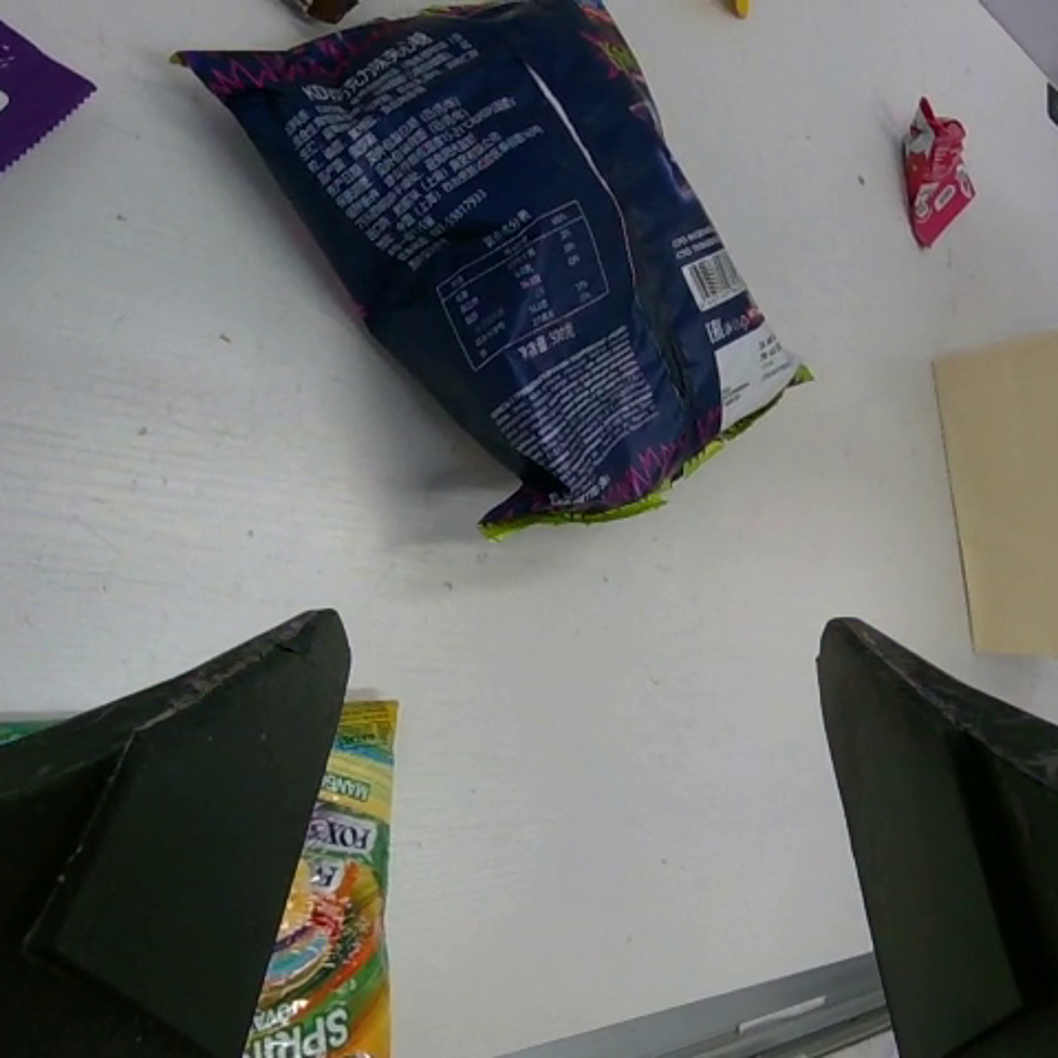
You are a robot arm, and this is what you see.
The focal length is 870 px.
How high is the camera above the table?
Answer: Roughly 0.308 m
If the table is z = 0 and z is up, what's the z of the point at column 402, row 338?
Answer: Roughly 0.025 m
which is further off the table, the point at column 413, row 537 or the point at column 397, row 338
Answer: The point at column 397, row 338
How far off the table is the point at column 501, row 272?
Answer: Roughly 0.068 m
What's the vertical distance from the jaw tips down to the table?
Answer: Roughly 0.189 m
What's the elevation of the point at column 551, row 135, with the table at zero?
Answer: Roughly 0.074 m
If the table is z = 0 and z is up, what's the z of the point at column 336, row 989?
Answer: Roughly 0.037 m
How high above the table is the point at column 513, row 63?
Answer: Roughly 0.065 m
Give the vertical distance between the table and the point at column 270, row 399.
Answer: Roughly 0.000 m
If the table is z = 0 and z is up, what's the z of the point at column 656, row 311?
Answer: Roughly 0.070 m
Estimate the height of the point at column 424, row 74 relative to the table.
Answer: Roughly 0.055 m
